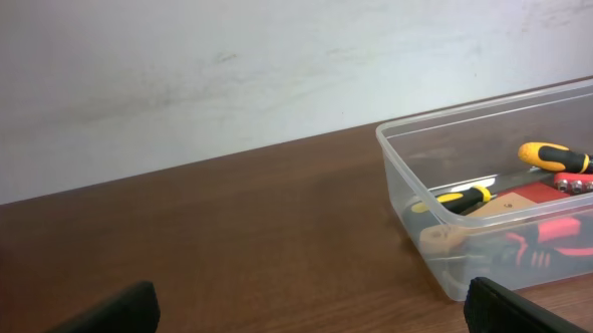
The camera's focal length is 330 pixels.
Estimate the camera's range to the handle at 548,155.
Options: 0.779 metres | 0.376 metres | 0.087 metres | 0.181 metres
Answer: 0.376 metres
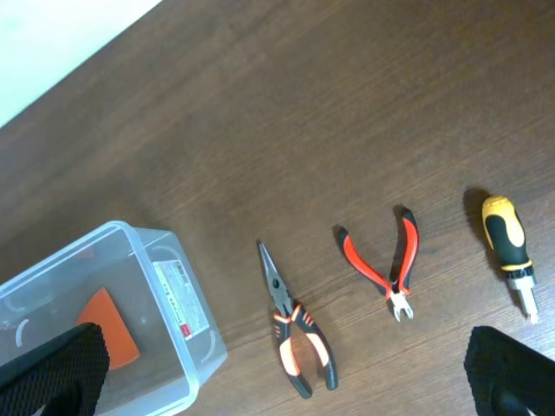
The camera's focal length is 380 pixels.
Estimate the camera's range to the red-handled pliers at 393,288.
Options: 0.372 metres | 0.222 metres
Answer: 0.372 metres
